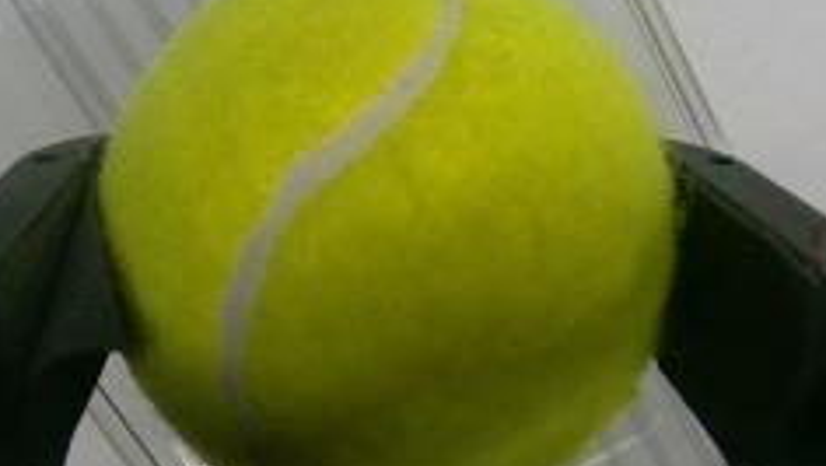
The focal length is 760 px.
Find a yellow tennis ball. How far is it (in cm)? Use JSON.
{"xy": [390, 225], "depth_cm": 6.0}
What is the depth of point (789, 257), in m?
0.073
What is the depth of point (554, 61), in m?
0.066
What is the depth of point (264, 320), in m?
0.063
